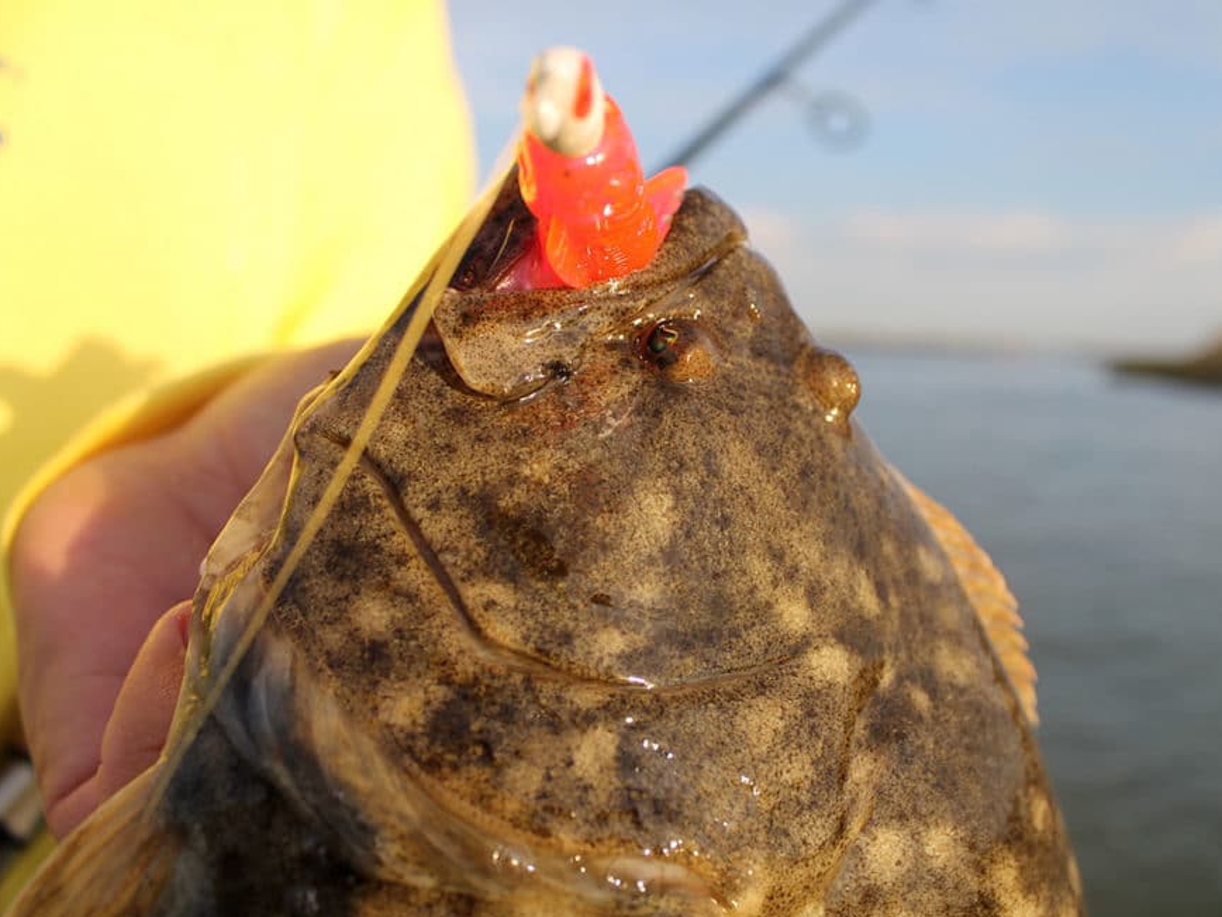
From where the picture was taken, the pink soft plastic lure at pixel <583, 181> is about 24 cm away.
